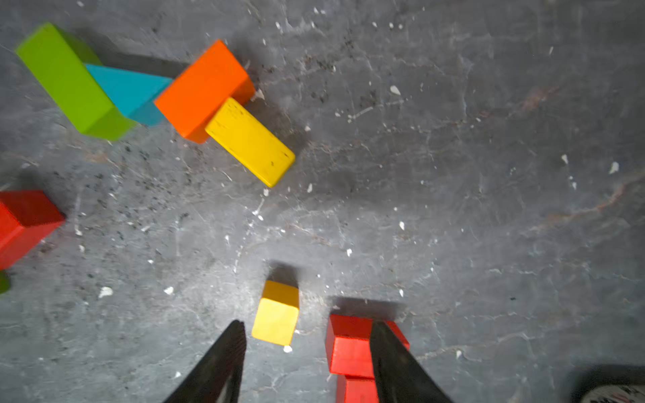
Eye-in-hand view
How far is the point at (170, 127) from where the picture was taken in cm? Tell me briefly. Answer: The point at (170, 127) appears at a camera distance of 18cm.
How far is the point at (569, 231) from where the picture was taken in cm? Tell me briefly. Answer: The point at (569, 231) appears at a camera distance of 20cm.
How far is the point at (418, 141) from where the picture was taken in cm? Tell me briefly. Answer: The point at (418, 141) appears at a camera distance of 19cm.
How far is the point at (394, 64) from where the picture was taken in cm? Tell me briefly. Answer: The point at (394, 64) appears at a camera distance of 18cm.
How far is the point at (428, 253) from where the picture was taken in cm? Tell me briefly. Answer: The point at (428, 253) appears at a camera distance of 20cm.
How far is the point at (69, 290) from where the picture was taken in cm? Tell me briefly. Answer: The point at (69, 290) appears at a camera distance of 19cm.
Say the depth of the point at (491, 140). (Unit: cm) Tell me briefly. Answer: Relative to the camera, the point at (491, 140) sits at a depth of 19cm.
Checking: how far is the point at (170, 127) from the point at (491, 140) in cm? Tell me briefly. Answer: The distance separating the point at (170, 127) and the point at (491, 140) is roughly 27cm.
